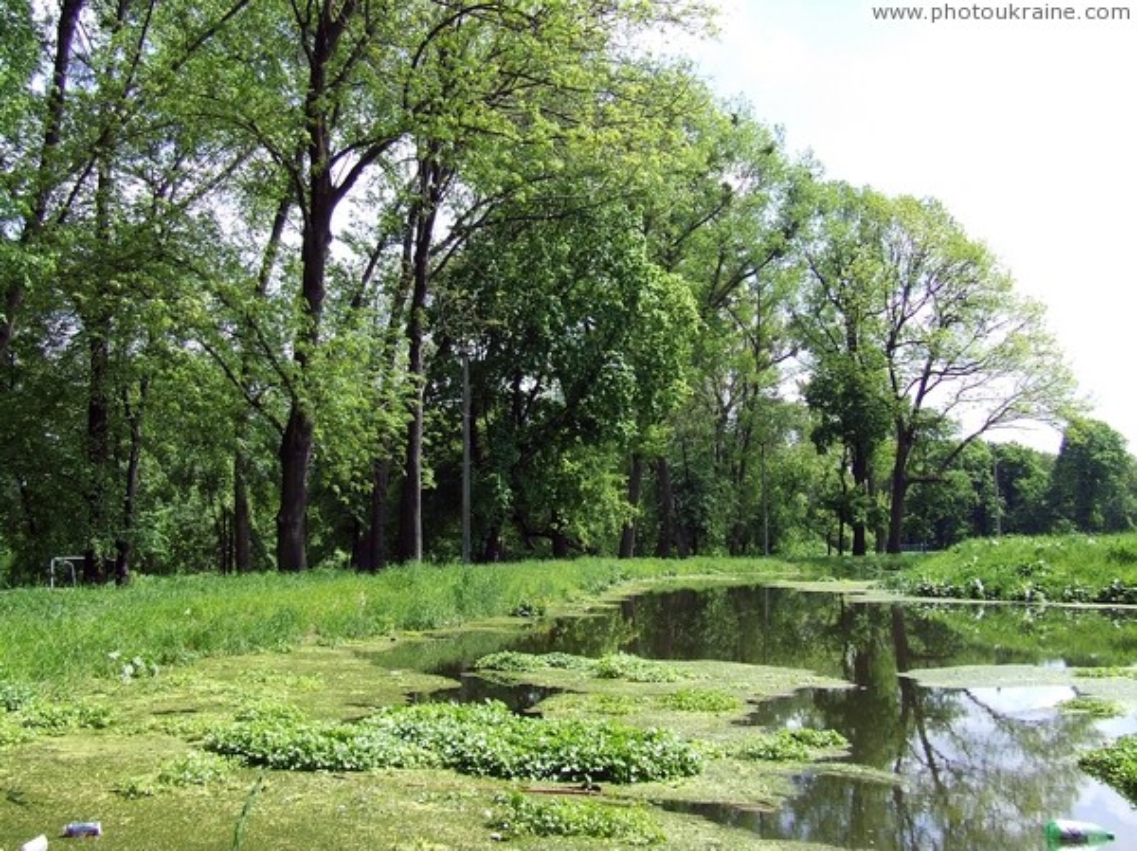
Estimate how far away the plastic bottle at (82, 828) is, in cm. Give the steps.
Edges: (62, 830), (102, 829)
Actual size ≈ 21.0 cm
Size in pixels = sqrt((102 - 62)^2 + (830 - 829)^2) = 40 px
Focal length ≈ 920 px
Distance from the camera = focal length * actual size / size in pixels = 920 * 21.0 / 40 = 483.0 cm
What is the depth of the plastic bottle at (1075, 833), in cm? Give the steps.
Edges: (1044, 835), (1115, 835)
Actual size ≈ 38.8 cm
Size in pixels = 1115 - 1044 = 71 px
Distance from the camera = focal length * actual size / size in pixels = 920 * 38.8 / 71 = 502.8 cm
